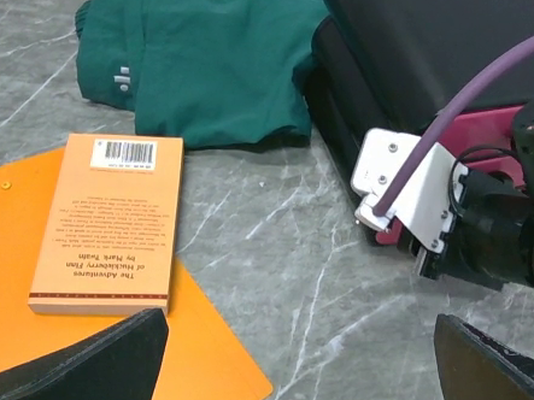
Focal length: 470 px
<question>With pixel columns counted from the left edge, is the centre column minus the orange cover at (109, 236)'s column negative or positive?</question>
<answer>Positive.</answer>
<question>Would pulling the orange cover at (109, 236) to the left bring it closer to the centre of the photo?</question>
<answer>No.</answer>
